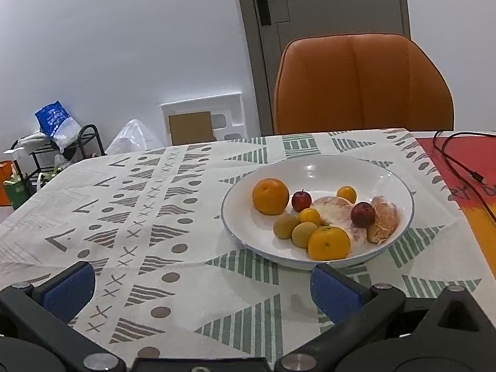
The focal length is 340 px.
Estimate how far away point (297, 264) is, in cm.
27.3
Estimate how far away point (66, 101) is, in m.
2.014
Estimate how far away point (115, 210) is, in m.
0.476
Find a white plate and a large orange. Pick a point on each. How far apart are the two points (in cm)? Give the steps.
White plate: pixel (320, 176), depth ~ 41.1 cm
Large orange: pixel (270, 196), depth ~ 37.5 cm
Gap in the image plane ~ 7.8 cm
Depth gap = 41.1 - 37.5 = 3.6 cm
Straight-line distance = sqrt(gap in the image plane**2 + depth gap**2) = sqrt(7.8**2 + 3.6**2) = 8.6 cm
